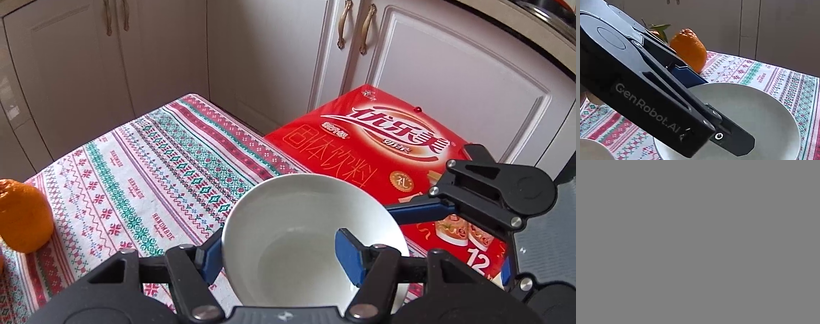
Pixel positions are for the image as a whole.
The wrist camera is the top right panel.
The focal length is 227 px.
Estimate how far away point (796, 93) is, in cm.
43.2
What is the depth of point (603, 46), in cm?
7.6
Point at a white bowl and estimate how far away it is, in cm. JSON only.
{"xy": [769, 137], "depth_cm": 17.5}
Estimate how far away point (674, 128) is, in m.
0.089
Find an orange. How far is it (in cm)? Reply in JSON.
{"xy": [689, 48], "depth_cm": 41.9}
